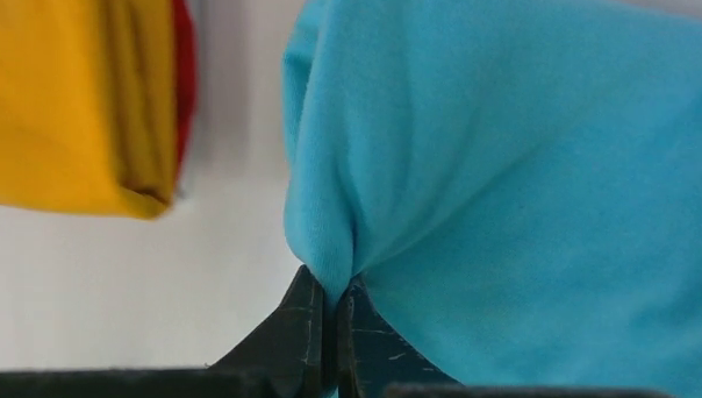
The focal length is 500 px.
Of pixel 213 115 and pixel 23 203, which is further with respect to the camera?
pixel 213 115

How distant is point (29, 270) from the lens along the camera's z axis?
324 mm

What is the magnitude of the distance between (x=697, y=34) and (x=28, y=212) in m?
0.355

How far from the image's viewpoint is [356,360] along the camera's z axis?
8.1 cm

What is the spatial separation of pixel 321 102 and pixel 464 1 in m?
0.051

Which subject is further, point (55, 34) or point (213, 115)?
point (213, 115)

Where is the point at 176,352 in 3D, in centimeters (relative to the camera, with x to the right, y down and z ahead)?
(-9.8, 8.5, 27.3)

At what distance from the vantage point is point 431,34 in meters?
0.134

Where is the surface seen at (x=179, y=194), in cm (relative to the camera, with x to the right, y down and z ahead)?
(-8.8, -0.2, 25.5)

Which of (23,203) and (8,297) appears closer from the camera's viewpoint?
(23,203)

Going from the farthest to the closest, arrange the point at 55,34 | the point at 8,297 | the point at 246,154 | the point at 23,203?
the point at 8,297, the point at 246,154, the point at 23,203, the point at 55,34

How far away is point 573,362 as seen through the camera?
163mm

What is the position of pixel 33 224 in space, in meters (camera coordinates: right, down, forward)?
(-0.207, 0.016, 0.315)

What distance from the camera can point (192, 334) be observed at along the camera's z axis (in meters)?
0.265

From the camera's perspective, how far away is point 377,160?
0.407 ft

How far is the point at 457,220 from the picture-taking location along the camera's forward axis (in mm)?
157

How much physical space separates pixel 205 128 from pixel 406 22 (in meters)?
0.141

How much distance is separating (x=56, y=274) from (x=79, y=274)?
2.4 centimetres

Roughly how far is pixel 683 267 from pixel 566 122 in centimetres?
5.5

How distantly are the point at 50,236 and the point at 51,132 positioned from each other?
16.7 cm

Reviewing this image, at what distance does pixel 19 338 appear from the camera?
0.342 metres

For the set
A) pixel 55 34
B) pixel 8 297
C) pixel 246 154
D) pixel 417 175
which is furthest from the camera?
pixel 8 297

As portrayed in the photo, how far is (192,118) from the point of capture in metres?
0.224
